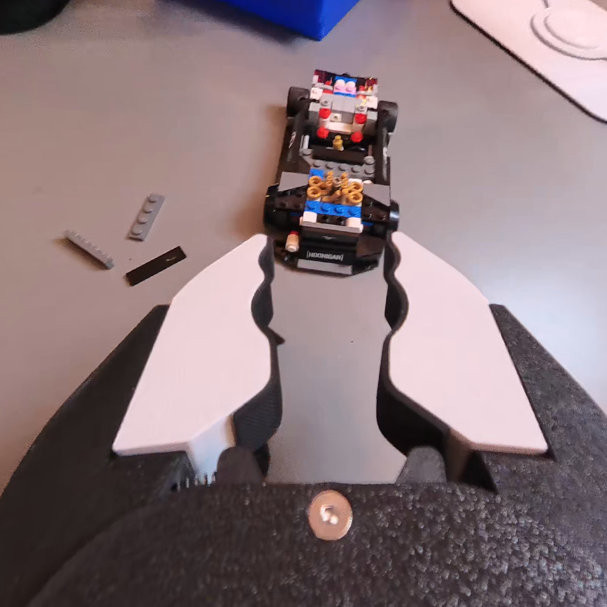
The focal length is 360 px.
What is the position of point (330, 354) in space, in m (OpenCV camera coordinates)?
(0.016, 0.025, 0.198)

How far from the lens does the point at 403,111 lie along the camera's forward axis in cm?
27.3

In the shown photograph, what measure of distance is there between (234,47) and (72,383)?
283 millimetres

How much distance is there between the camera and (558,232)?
0.769 ft

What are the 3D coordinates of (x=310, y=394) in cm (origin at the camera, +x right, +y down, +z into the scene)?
(0.5, 4.4, 19.0)

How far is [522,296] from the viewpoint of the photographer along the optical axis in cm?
21.5

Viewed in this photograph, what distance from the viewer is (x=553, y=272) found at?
8.73 inches

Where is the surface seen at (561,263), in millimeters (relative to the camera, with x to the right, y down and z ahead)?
(171, -27, 225)

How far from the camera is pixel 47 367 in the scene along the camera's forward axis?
0.190 m

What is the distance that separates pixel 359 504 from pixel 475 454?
0.076 ft

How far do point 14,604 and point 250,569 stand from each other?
0.097ft

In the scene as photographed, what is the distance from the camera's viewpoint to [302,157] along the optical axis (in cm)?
21.1

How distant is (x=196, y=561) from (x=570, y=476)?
0.056 m

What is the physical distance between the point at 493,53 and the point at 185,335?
39.4 centimetres

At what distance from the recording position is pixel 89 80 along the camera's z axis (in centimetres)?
26.7

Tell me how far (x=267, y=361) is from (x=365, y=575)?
41 millimetres

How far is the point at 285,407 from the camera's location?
188 millimetres

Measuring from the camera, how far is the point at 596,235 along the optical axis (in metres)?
0.235
